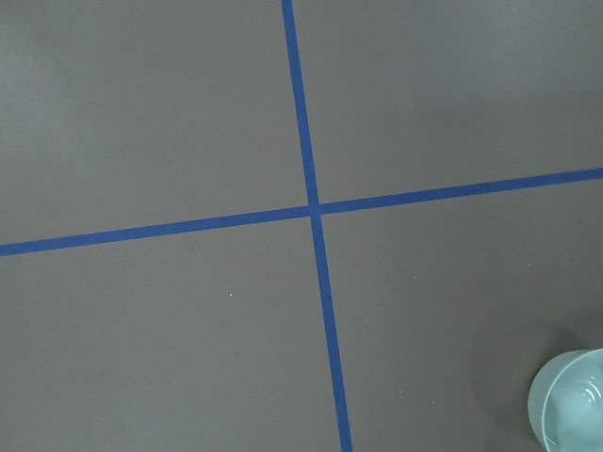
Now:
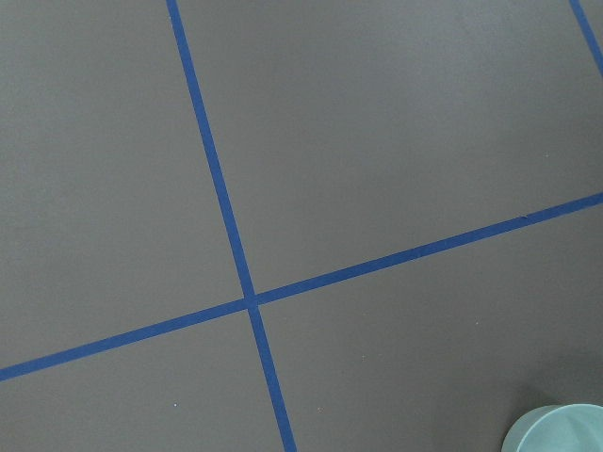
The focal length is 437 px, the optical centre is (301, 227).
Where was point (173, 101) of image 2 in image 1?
out of view
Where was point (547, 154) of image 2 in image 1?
out of view
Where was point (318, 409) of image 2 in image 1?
[364, 319]
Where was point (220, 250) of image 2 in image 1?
[292, 157]
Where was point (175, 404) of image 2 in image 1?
[231, 293]
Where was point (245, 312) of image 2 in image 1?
[308, 218]
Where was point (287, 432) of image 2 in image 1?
[332, 335]
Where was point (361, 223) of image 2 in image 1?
[432, 152]
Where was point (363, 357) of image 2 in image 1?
[414, 278]
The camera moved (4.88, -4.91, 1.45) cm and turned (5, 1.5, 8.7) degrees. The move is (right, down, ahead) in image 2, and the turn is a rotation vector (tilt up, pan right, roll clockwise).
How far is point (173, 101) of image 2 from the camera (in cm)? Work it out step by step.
Match in image 1: out of view, so can't triangulate
Depth by eye ≈ 43.1 cm
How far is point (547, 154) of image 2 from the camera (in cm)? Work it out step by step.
Match in image 1: out of view, so can't triangulate
Depth by eye ≈ 42.5 cm
